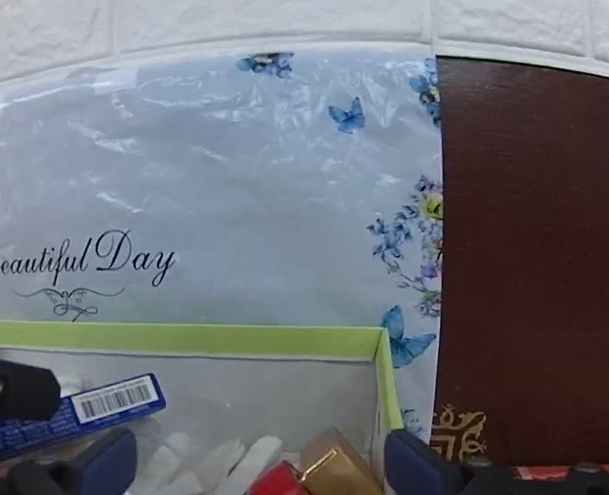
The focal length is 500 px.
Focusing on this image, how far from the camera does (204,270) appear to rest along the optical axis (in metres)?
0.288

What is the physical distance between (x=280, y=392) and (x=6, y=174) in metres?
0.237

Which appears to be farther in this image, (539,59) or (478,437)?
(478,437)

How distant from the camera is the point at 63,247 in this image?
301 mm

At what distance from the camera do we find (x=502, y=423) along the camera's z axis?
0.919ft

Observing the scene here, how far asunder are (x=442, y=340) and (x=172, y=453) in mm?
175

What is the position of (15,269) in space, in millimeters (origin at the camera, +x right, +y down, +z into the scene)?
(-204, 11, 311)

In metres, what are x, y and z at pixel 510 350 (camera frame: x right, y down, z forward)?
(0.123, 0.057, 0.272)

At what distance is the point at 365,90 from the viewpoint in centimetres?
25.8

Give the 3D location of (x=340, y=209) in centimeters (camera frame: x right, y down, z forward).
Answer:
(2.0, -2.1, 27.1)

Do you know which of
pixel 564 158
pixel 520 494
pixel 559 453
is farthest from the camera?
pixel 559 453

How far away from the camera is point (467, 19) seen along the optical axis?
26.3cm

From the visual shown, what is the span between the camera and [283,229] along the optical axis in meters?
0.278

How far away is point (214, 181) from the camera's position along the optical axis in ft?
0.914

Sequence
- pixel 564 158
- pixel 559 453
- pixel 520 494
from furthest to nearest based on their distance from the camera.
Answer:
pixel 559 453 > pixel 564 158 > pixel 520 494

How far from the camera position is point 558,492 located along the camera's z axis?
0.077m

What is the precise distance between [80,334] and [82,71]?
0.175 metres

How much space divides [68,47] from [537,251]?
1.070ft

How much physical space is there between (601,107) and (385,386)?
0.656 ft

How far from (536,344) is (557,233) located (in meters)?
0.067

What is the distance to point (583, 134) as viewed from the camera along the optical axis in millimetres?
244

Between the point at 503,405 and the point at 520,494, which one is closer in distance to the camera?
the point at 520,494

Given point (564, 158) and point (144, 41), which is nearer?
point (564, 158)
